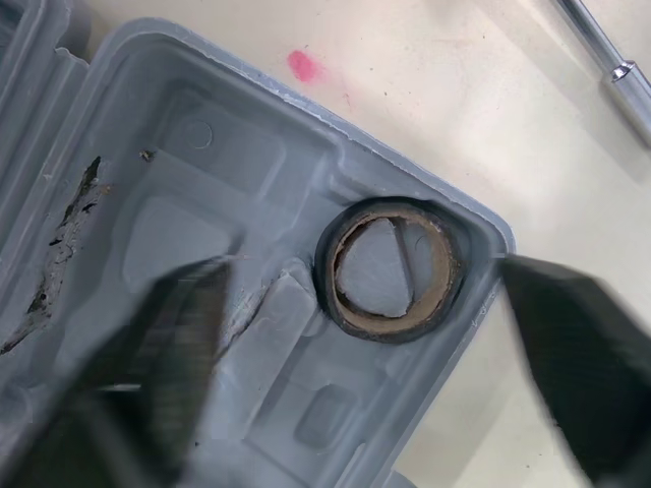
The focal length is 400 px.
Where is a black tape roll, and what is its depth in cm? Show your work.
Pixel: (430, 309)
Edges: (314, 270), (462, 270)
Size in pixels = 462 - 314 = 148 px
True size: about 4.2 cm
Distance from the camera = focal length * true size / size in pixels = 400 * 4.2 / 148 = 11.4 cm
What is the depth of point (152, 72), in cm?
10.0
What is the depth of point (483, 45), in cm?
12.1
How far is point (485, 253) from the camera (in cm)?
10.9
